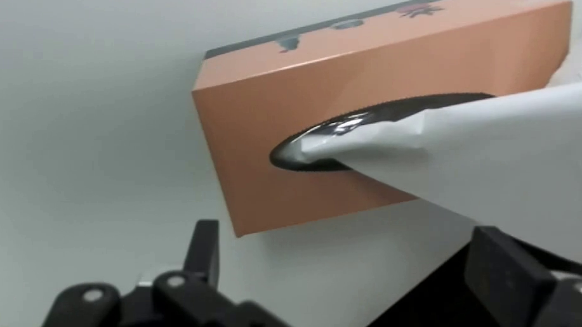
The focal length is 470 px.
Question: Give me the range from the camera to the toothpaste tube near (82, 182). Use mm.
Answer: I'd need a view that shows the toothpaste tube, and this one doesn't.

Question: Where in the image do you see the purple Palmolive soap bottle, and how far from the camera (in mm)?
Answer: I can't spot any purple Palmolive soap bottle.

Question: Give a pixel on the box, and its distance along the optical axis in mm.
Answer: (251, 160), 316 millimetres

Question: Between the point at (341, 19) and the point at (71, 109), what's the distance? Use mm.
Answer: The distance is about 252 millimetres.

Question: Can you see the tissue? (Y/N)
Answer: Y

